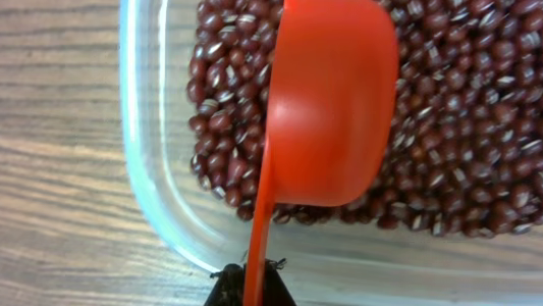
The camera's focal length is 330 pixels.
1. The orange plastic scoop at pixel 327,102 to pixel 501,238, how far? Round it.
13cm.
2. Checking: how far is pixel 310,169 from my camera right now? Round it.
9cm.
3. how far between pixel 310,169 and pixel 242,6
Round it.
6cm.
